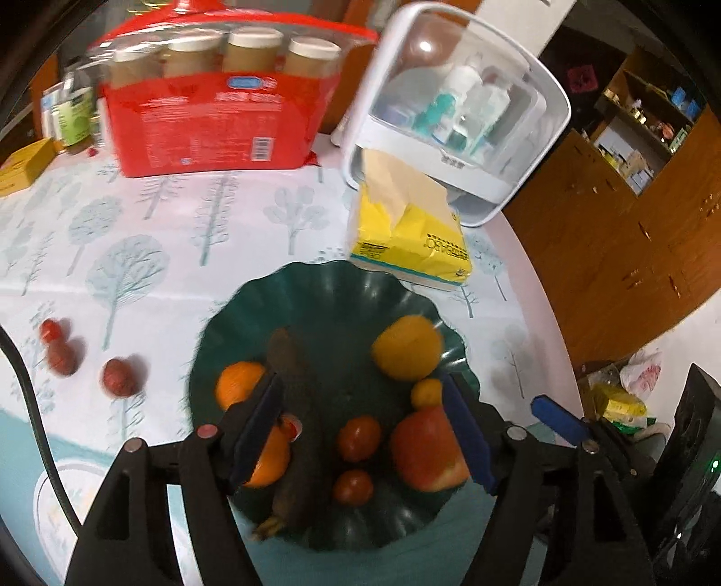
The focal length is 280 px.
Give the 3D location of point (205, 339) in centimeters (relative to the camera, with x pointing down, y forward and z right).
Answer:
(2.4, 17.8, -11.1)

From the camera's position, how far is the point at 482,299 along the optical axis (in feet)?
1.108

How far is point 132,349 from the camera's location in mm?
172

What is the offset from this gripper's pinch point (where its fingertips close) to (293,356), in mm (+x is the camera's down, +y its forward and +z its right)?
(0, 54, -45)

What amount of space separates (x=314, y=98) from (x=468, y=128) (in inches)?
7.62

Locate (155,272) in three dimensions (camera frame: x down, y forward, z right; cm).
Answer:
(-3.1, 21.1, -19.4)

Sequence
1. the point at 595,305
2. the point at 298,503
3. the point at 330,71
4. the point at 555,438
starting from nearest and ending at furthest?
the point at 298,503 < the point at 330,71 < the point at 555,438 < the point at 595,305

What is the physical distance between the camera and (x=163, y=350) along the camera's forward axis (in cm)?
18.4

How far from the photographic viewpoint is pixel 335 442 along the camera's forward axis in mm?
176

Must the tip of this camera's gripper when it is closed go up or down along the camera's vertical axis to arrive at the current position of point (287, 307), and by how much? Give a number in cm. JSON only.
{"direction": "up", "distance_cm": 3.3}

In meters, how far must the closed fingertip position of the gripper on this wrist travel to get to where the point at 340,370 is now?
0.096

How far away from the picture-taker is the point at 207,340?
17.9 cm

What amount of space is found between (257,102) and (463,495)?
1.482ft

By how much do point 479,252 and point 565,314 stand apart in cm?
147.6

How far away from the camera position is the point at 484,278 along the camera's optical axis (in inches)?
14.25

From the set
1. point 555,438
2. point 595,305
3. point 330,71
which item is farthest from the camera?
point 595,305

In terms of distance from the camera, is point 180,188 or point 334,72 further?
point 180,188

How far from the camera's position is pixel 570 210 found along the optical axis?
130.7 centimetres

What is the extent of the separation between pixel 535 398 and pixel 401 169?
254 millimetres

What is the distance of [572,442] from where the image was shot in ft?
0.451

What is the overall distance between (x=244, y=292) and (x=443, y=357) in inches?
7.34

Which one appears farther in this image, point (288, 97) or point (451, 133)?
point (451, 133)

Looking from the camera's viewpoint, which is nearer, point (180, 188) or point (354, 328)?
point (354, 328)

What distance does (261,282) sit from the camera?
0.715 ft

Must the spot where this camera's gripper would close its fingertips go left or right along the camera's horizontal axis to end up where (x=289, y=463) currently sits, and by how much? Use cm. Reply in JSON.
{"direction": "left", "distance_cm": 4.3}

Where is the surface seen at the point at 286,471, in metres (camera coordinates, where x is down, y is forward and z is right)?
(0.104, 0.149, -0.045)

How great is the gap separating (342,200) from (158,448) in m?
0.340
